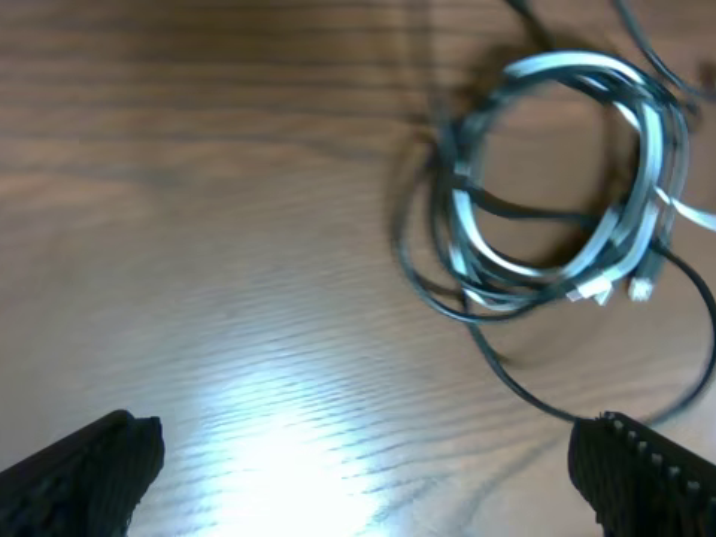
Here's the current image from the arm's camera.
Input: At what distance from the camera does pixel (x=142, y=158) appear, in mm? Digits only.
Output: 220
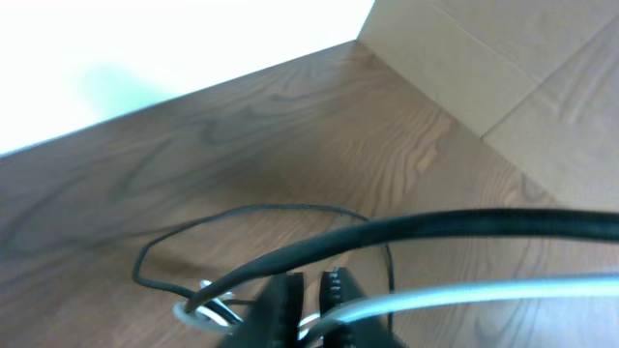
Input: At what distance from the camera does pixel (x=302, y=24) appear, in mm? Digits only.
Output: 597
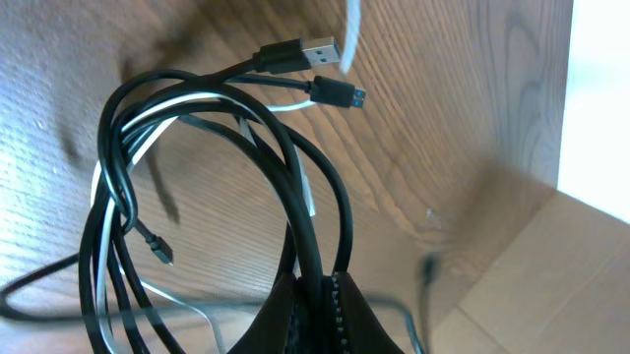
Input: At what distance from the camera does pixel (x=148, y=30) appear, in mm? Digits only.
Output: 160
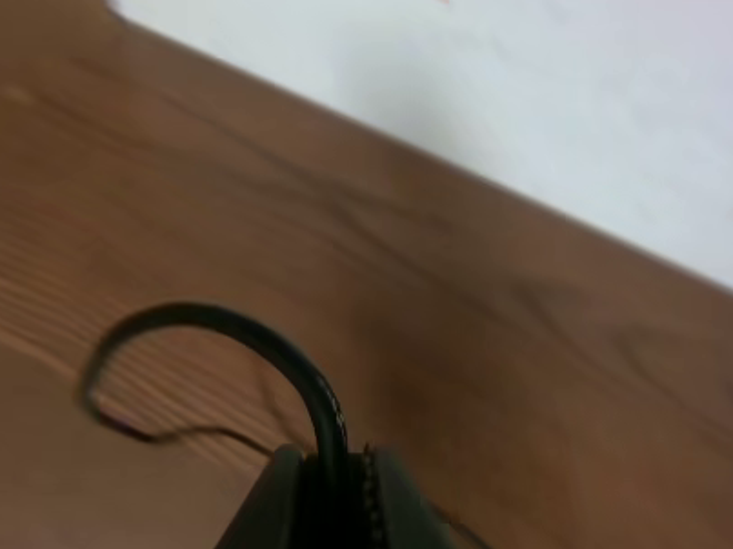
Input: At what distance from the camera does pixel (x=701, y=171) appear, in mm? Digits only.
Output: 475
